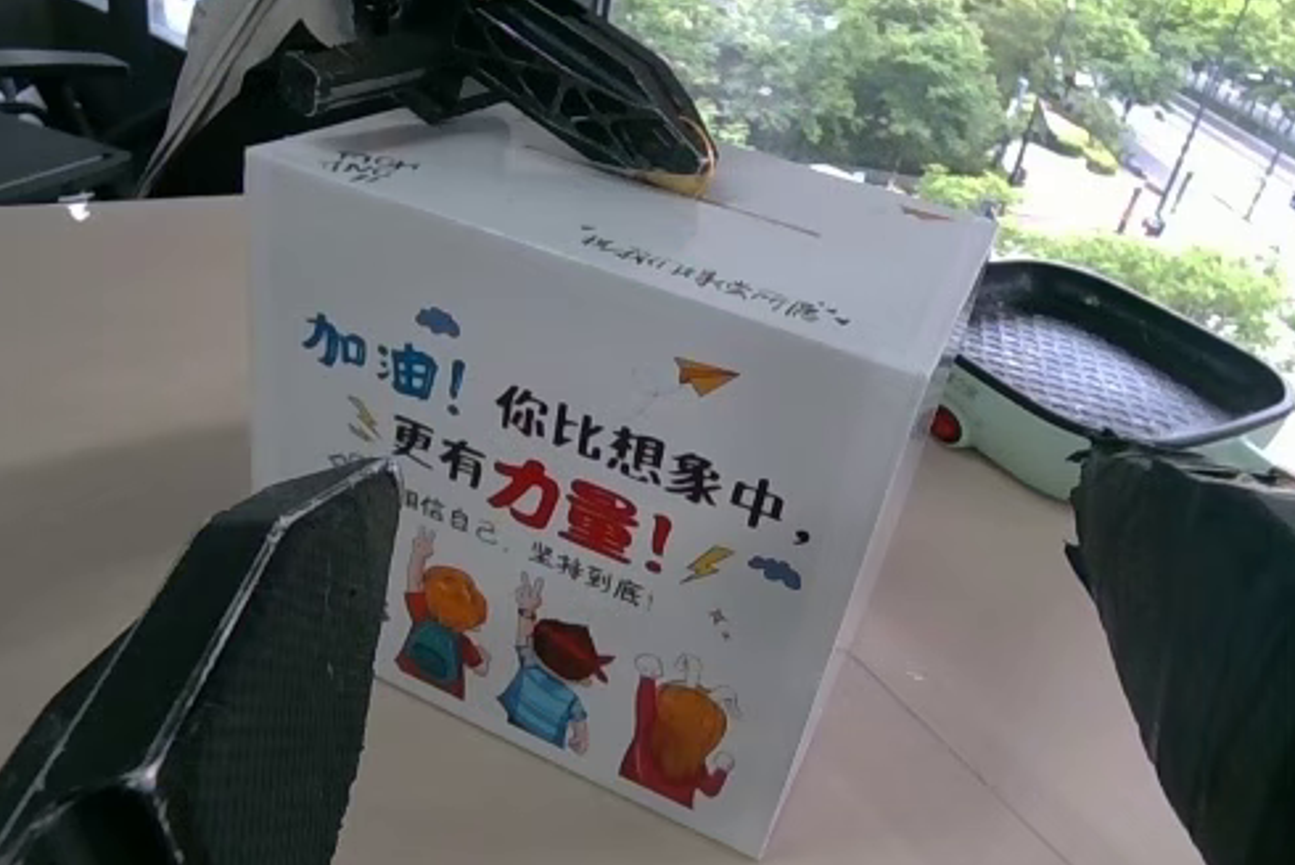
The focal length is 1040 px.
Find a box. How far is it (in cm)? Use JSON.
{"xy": [648, 403], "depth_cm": 23.5}
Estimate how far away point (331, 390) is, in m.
0.282
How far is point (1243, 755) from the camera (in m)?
0.074
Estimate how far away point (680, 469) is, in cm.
23.7
